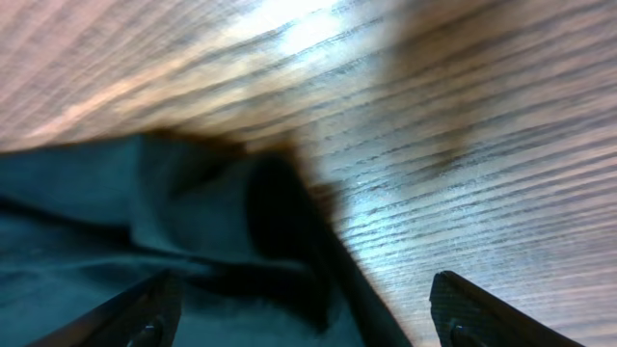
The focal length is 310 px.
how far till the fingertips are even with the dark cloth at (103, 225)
0.048 meters
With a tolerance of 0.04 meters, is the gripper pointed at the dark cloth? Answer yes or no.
No
